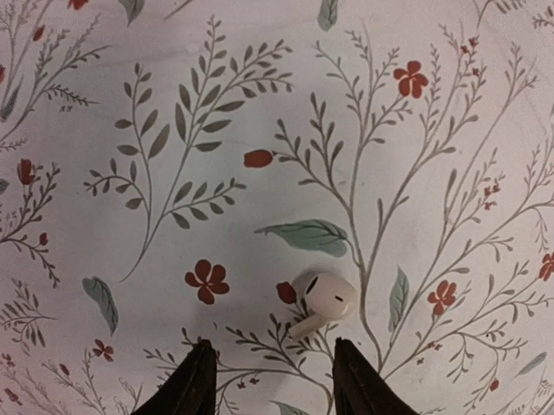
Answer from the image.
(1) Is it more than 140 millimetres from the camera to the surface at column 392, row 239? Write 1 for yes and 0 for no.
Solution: 0
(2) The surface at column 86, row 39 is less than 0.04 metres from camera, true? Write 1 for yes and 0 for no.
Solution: 0
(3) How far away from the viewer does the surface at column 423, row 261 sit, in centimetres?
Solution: 10.4 centimetres
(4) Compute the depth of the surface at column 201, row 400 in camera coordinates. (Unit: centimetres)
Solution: 7.4 centimetres
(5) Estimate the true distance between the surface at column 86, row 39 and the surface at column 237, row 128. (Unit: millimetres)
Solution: 74 millimetres
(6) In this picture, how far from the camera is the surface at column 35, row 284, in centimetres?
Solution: 10.5 centimetres
